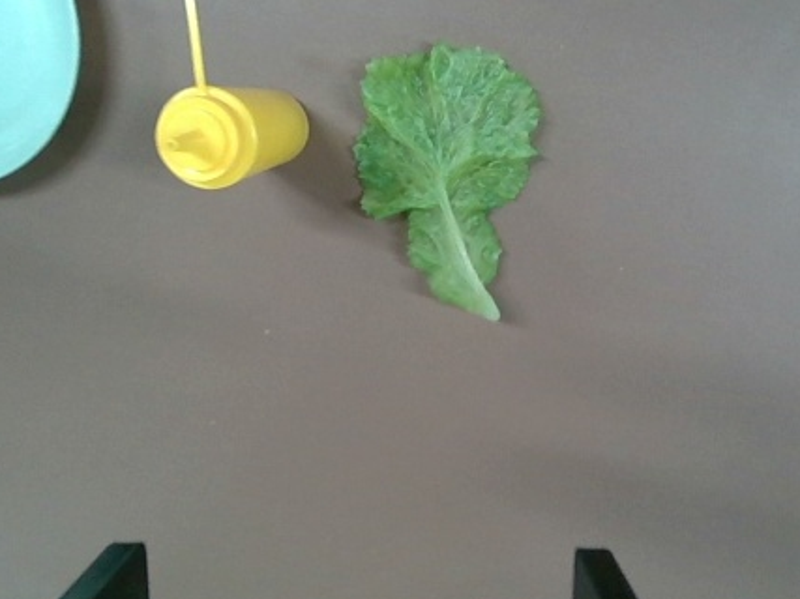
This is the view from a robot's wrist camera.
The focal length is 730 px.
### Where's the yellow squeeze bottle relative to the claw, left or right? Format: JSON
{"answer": "left"}

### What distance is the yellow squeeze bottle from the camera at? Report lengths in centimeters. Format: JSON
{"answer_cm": 32.5}

